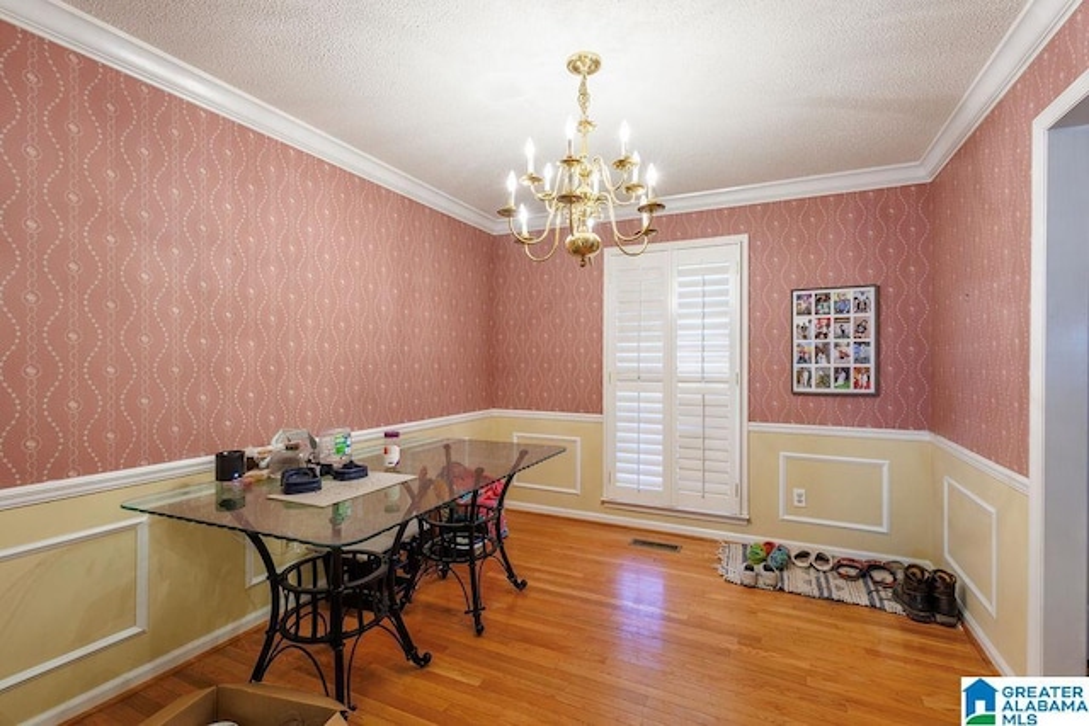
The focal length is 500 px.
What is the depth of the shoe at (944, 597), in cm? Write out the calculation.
Edge pixels: (942, 569), (948, 626)
Physical size across the line of sight ≈ 29.9 cm
Size in the image = √((948 − 942)² + (626 − 569)²) = 57 px
Distance from the camera = focal length × physical size / size in the image = 500 × 29.9 / 57 = 262.3 cm
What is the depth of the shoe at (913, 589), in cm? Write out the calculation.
Edge pixels: (909, 563), (916, 620)
Physical size across the line of sight ≈ 30.0 cm
Size in the image = √((916 − 909)² + (620 − 563)²) = 57 px
Distance from the camera = focal length × physical size / size in the image = 500 × 30.0 / 57 = 263.2 cm
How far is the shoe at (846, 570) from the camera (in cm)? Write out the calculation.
Edge pixels: (832, 569), (864, 569)
Physical size across the line of sight ≈ 20.1 cm
Size in the image = 864 − 832 = 32 px
Distance from the camera = focal length × physical size / size in the image = 500 × 20.1 / 32 = 314.1 cm
